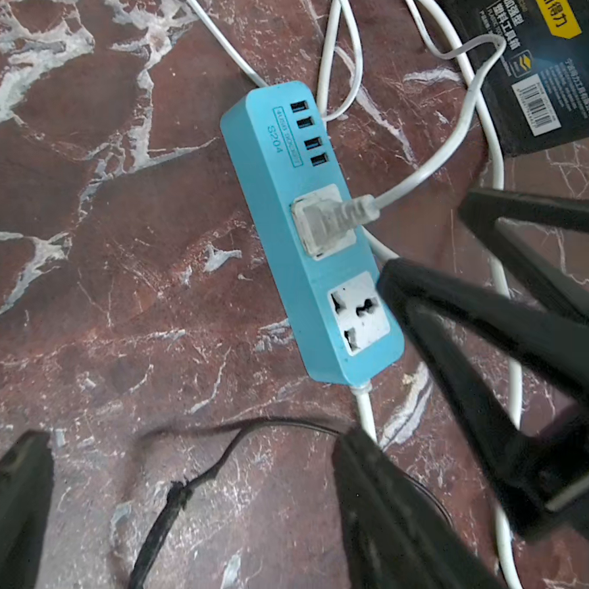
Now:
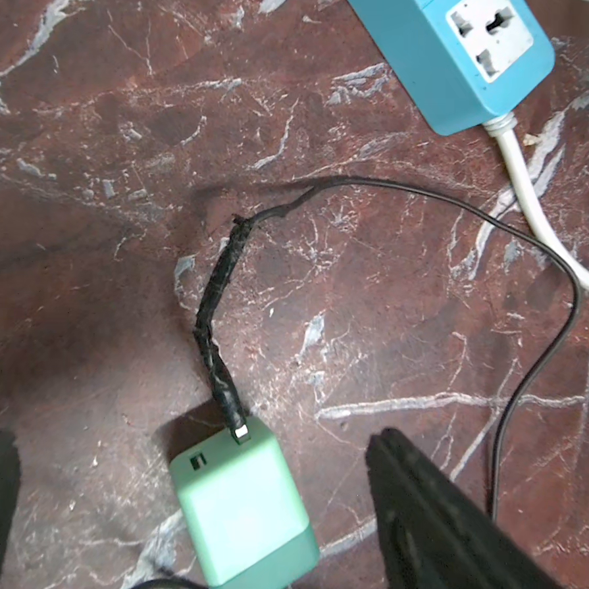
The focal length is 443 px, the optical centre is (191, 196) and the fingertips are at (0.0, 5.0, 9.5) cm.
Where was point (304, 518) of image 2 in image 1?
out of view
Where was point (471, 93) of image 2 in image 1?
[336, 361]
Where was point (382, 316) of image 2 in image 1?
[289, 550]
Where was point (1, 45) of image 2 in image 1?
out of view
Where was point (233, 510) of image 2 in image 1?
out of view
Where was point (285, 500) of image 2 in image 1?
out of view
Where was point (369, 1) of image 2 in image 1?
[280, 269]
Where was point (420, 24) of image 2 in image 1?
[308, 296]
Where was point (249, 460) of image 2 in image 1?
out of view
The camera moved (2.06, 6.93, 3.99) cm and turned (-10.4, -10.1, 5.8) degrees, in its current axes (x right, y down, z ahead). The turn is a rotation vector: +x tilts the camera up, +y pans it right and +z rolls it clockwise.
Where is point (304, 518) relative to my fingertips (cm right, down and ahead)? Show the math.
Match in image 1: out of view, so can't triangulate
Estimated depth ≈ 15.8 cm
Right of the camera ≈ 4.0 cm
Down from the camera ≈ 10.8 cm
From the fingertips = (right, down, depth) - fingertips = (4.0, 10.8, 15.8) - (0.0, 5.0, 9.5) = (4.0, 5.8, 6.3) cm
Between the fingers? no
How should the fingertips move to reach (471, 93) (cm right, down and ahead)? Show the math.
Match in image 1: (336, 361)
Lens distortion: small, but non-square pixels can throw off triangulation
Estimated depth ≈ 19.2 cm
Right of the camera ≈ 12.1 cm
Down from the camera ≈ -4.2 cm
From the fingertips = (right, down, depth) - fingertips = (12.1, -4.2, 19.2) - (0.0, 5.0, 9.5) = (12.1, -9.2, 9.7) cm
Between the fingers? no
